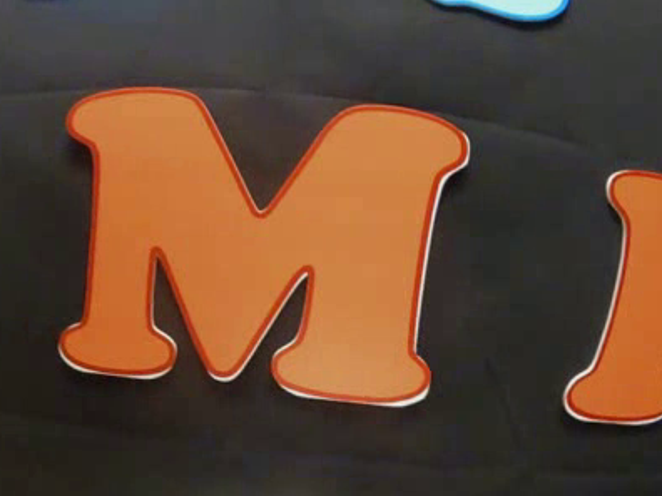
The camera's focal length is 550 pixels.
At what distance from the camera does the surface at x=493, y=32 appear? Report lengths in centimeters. Around 50.1 cm
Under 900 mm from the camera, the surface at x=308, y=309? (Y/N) Y
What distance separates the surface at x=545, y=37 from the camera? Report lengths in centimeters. Around 50.5 cm
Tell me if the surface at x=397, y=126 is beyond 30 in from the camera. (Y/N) N
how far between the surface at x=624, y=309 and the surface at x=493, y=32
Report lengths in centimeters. Around 33.8 cm
